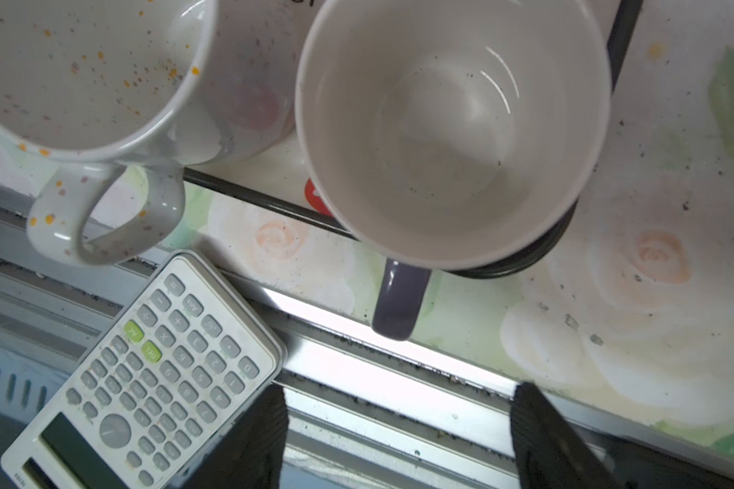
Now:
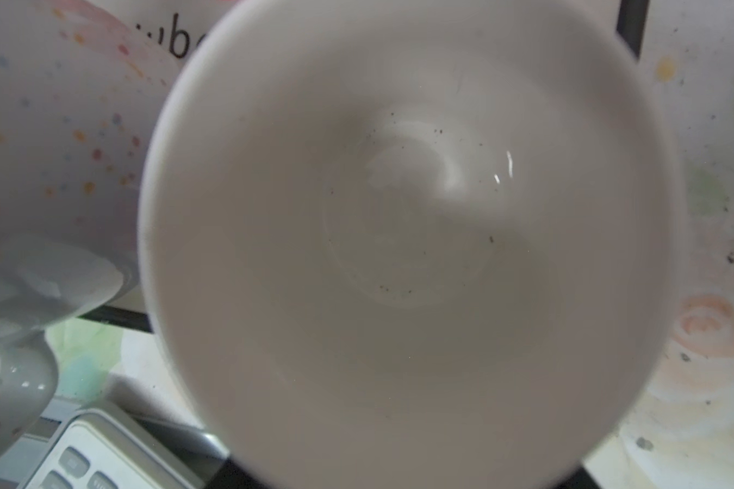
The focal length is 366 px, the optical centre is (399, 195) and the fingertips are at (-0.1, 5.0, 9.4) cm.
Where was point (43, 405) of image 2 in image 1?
[173, 224]
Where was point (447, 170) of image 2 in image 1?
[472, 107]
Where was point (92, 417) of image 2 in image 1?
[188, 255]
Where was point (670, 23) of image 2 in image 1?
[665, 13]
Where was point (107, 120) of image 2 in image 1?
[263, 22]
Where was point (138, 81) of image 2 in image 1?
[274, 2]
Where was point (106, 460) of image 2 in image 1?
[197, 287]
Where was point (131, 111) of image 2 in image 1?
[272, 20]
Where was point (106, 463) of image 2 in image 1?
[197, 289]
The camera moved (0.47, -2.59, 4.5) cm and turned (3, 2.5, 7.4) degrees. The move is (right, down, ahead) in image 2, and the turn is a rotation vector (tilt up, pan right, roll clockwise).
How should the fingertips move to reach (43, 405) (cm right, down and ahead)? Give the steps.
Same point in image 1: (173, 224)
Lens distortion: small
Without the rotation = (173, 224) rotated by (-3, -2.5, -7.4) degrees = (156, 276)
Parallax in y = 276 - 405 = -129 px
Pixels from centre = 276 - 195 = 81 px
Depth = (focal length · move down - pixels from centre · move ahead) / parallax = (366 · (-2.59) - 81 · 4.5) / (-129) = (-947.94 - 364.5) / (-129) = -1312.44 / (-129) = 10.2 cm
Right of the camera ≈ -9.9 cm
Down from the camera ≈ 5.5 cm
From the fingertips = (right, down, depth) - fingertips = (-9.9, 5.5, 10.2) - (-0.1, 5.0, 9.4) = (-9.8, 0.5, 0.8) cm
Between the fingers? no
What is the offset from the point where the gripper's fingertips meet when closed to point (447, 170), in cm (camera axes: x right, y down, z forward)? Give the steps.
Same point in image 1: (472, 107)
Lens distortion: small, but non-square pixels can throw off triangulation
Estimated depth ≈ 13.5 cm
Right of the camera = (x - centre x) · depth / focal length = (447 - 399) · 13.5 / 366 = 1.8 cm
Down from the camera = (y - centre y) · depth / focal length = (170 - 195) · 13.5 / 366 = -0.9 cm
From the fingertips = (right, down, depth) - fingertips = (1.8, -0.9, 13.5) - (-0.1, 5.0, 9.4) = (1.9, -5.9, 4.1) cm
Between the fingers? no
